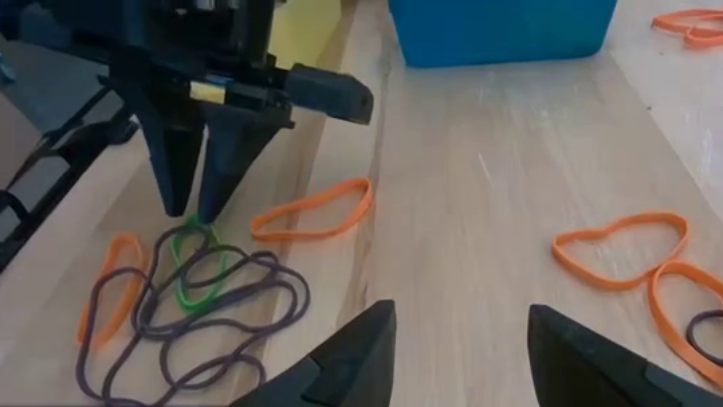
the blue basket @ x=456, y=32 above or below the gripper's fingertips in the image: above
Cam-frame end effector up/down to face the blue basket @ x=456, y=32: up
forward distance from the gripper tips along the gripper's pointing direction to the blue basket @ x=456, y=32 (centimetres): 29.2
